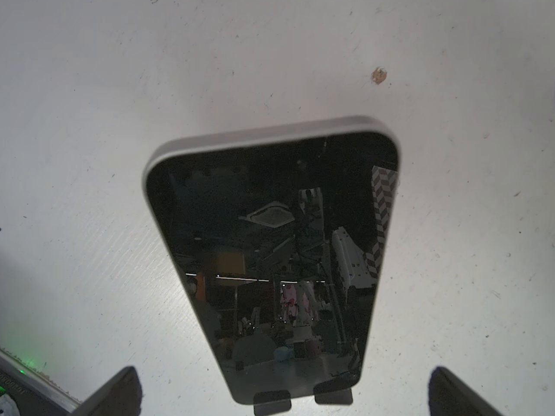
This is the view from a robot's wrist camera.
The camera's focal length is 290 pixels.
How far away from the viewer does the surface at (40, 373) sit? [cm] I'd estimate 21.6 cm.
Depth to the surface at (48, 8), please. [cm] Close to 20.0 cm.
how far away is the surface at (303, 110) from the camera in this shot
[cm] The surface at (303, 110) sits about 22.1 cm away.
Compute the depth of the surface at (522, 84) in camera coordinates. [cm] About 23.6 cm.
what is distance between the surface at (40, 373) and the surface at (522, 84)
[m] They're about 0.434 m apart.
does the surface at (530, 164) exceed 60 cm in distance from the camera No
